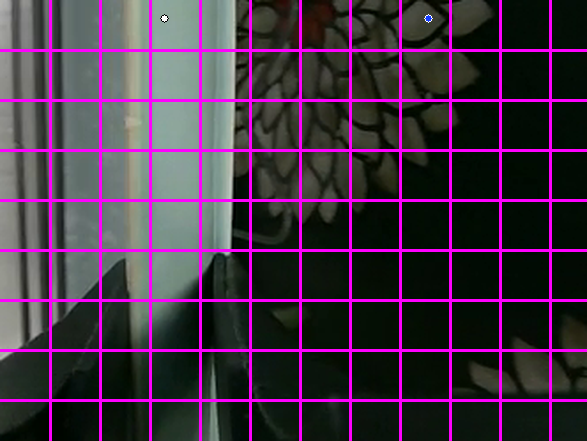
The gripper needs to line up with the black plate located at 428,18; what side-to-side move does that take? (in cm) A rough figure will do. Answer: To be in line with the black plate located at 428,18, the fingertips should slide 6 centimetres right.
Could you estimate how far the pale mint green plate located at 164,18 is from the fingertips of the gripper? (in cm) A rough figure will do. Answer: From the fingertips, the distance to the pale mint green plate located at 164,18 comes to 6 centimetres.
